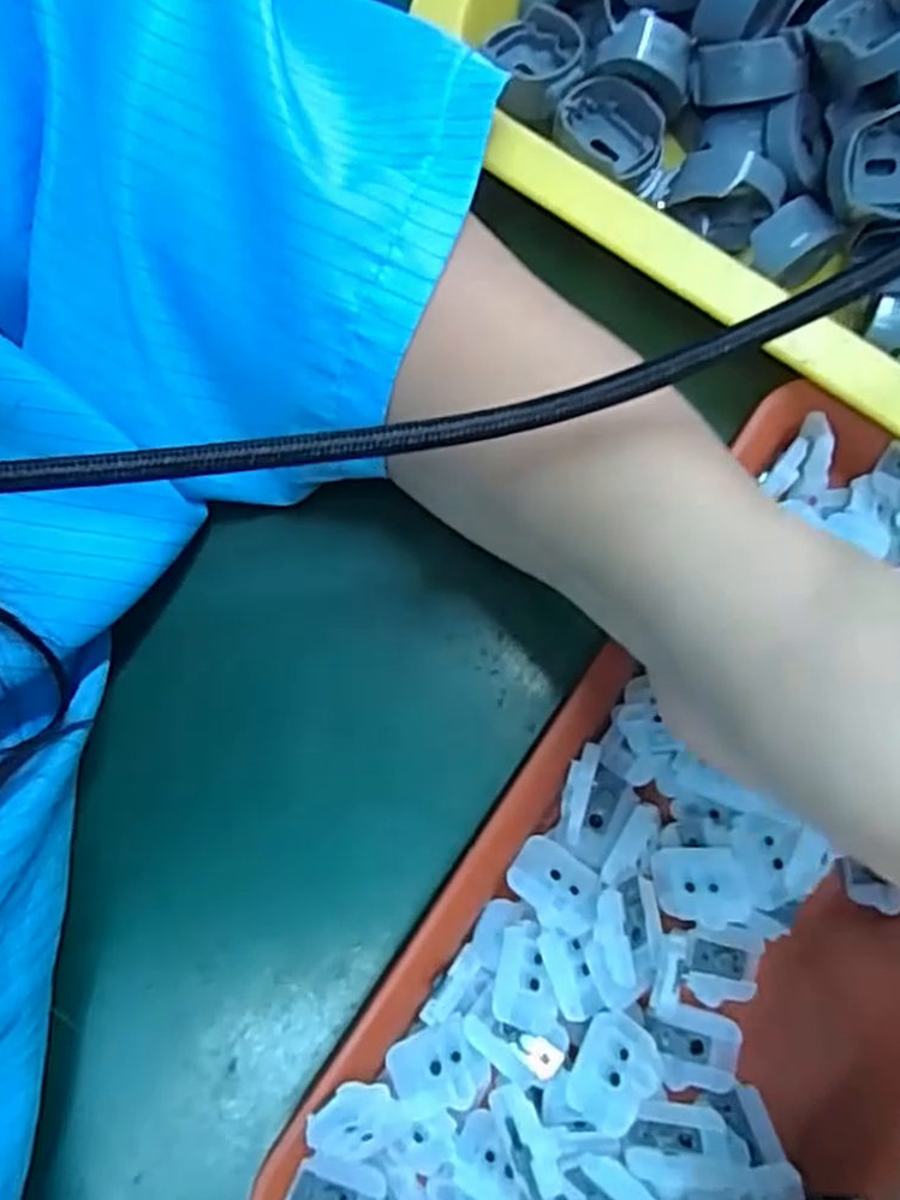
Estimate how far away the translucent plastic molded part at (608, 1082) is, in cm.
18.7
